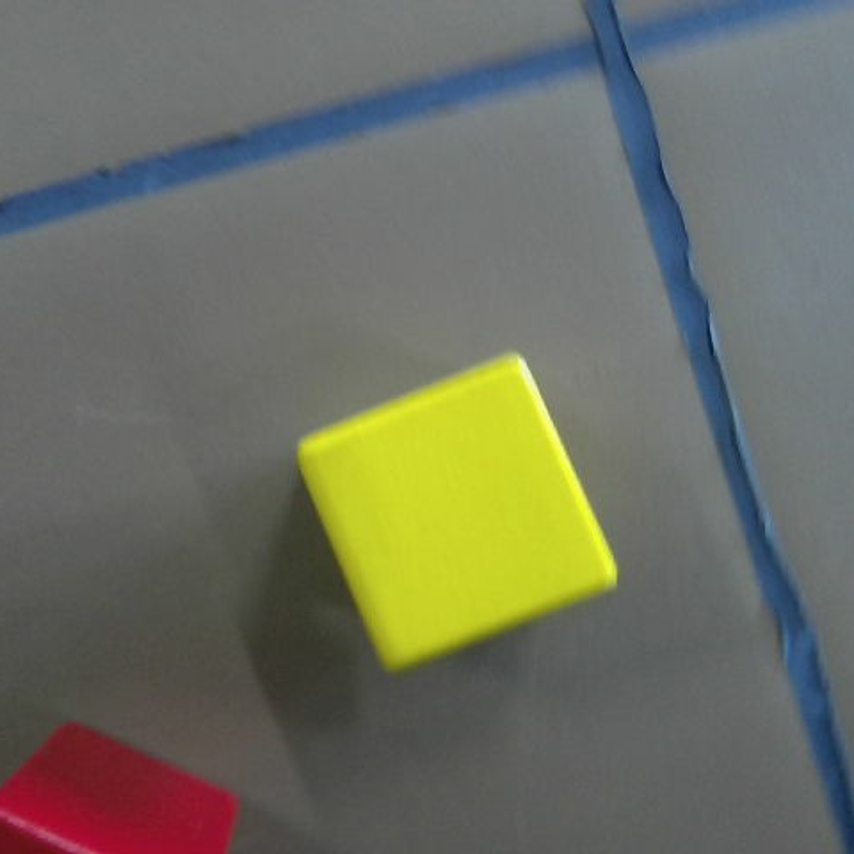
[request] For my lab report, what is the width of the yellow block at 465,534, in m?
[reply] Approximately 0.049 m.
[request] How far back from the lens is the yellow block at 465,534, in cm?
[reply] Depth: 16.0 cm.
